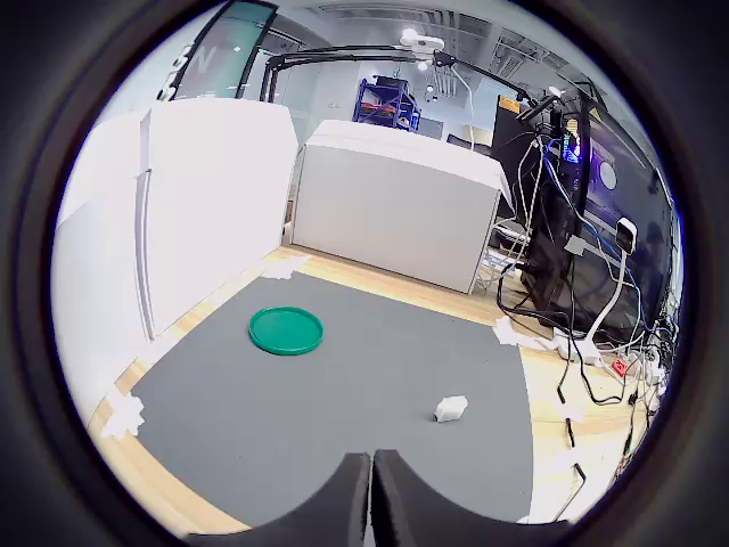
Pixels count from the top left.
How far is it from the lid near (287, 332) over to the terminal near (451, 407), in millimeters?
195 millimetres.

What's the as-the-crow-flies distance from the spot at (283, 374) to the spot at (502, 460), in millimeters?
232 millimetres.

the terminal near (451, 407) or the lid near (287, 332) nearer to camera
The terminal.

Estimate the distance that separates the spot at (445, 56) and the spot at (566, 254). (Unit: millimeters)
407 millimetres.

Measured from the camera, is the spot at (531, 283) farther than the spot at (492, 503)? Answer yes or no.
Yes.

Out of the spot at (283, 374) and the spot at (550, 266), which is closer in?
The spot at (283, 374).

